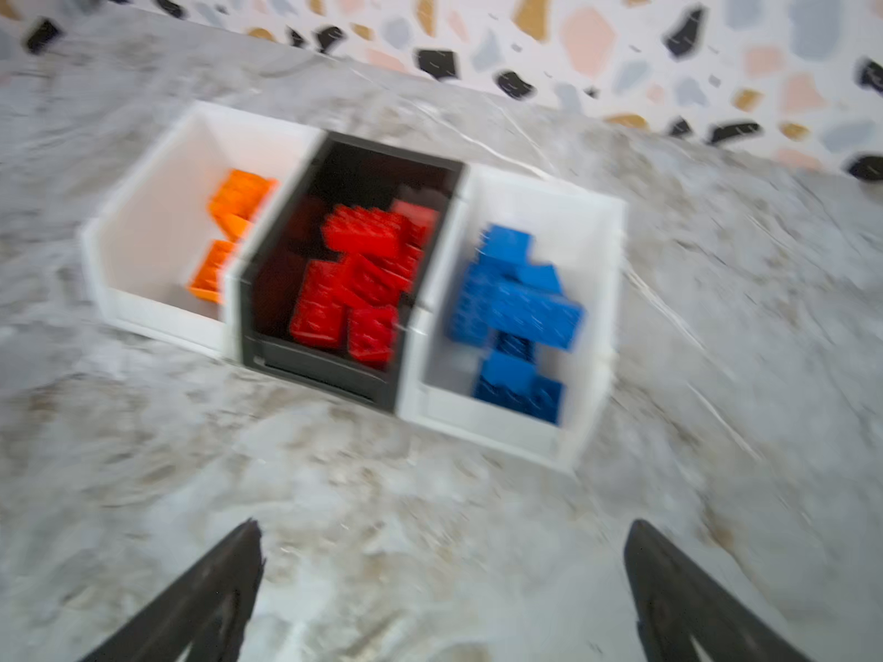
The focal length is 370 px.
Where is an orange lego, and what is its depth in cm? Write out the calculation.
Pixel: (203, 286)
Edges: (203, 299), (218, 239)
Size in the image = √((218 - 203)² + (299 - 239)²) = 62 px
Actual size ≈ 5.0 cm
Depth = focal length × actual size / size in the image = 370 × 5.0 / 62 = 29.8 cm
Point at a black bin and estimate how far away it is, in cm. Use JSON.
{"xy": [365, 173], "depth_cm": 31.2}
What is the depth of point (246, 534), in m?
0.087
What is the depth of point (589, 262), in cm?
28.9
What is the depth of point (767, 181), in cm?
39.1
